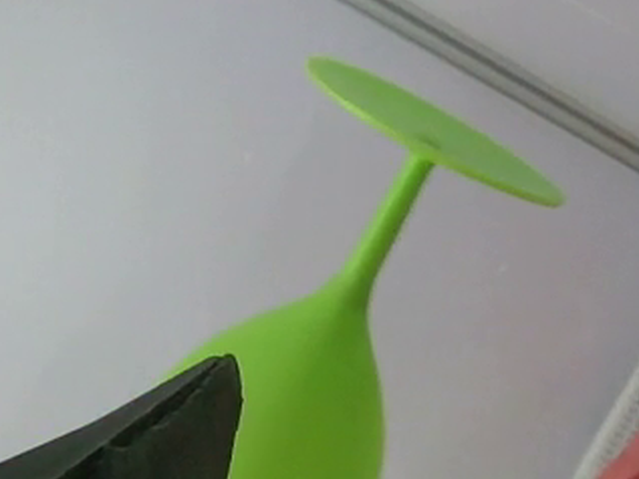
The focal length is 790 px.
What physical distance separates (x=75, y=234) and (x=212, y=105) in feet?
0.64

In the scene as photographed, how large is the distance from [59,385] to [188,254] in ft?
0.61

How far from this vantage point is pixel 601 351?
88.2 cm

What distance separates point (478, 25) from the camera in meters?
0.82

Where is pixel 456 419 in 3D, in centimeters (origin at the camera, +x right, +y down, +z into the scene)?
(15.4, 20.4, 87.4)

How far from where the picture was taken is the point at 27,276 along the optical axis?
86.3 cm

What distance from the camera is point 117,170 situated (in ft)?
2.86

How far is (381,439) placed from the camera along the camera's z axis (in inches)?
8.84

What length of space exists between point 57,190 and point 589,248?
0.58 m

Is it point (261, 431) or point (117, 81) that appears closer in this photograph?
point (261, 431)

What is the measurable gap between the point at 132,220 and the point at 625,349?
1.874 ft

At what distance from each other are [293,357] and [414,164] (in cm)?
5.9

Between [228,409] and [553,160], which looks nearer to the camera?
[228,409]

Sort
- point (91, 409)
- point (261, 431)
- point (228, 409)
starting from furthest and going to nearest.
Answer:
point (91, 409) > point (261, 431) > point (228, 409)

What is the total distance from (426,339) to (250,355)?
0.69 metres

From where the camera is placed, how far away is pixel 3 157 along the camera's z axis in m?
0.87

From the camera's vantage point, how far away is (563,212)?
88.6 cm

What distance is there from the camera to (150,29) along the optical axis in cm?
87.7

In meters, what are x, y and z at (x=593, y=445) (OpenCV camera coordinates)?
(0.295, 0.224, 0.814)

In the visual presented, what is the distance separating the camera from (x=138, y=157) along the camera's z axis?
872 millimetres

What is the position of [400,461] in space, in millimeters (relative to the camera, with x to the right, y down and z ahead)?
(90, 249, 870)

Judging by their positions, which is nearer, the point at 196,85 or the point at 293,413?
the point at 293,413

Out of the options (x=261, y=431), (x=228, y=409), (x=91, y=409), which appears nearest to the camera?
(x=228, y=409)
